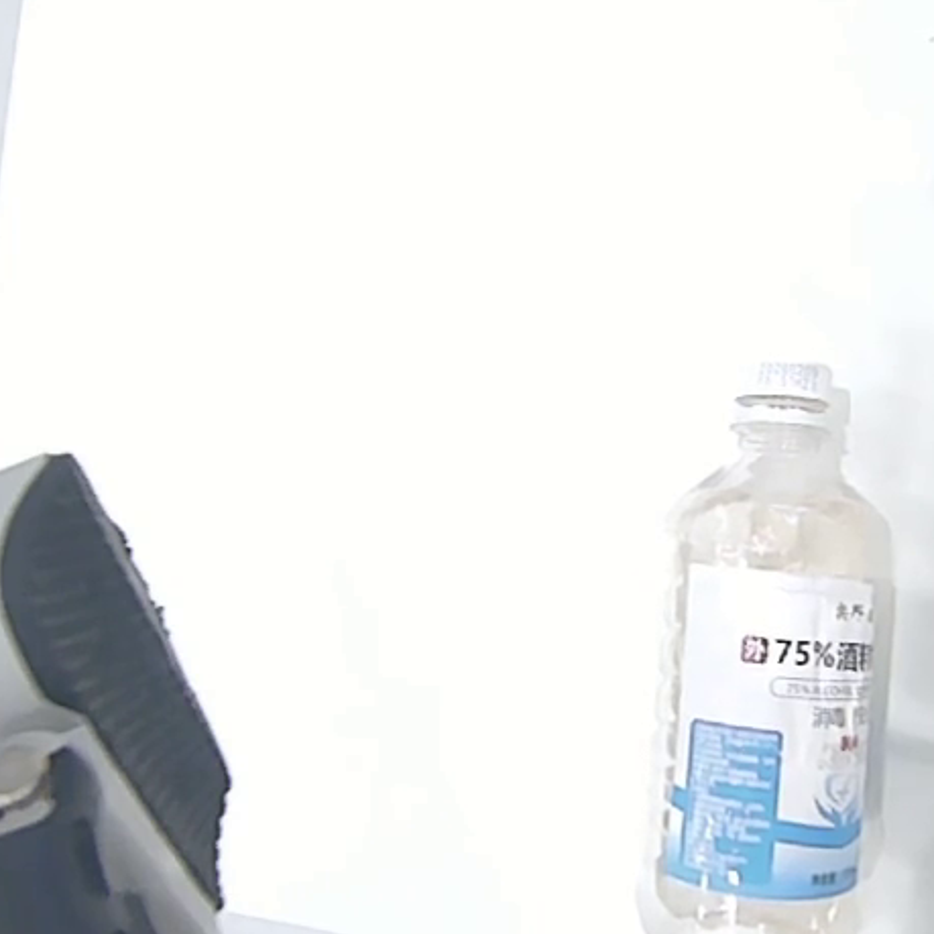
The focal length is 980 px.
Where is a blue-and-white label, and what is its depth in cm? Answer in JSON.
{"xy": [778, 654], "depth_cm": 26.9}
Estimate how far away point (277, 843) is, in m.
0.368
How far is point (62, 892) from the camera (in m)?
0.070
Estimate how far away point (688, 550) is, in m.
0.288
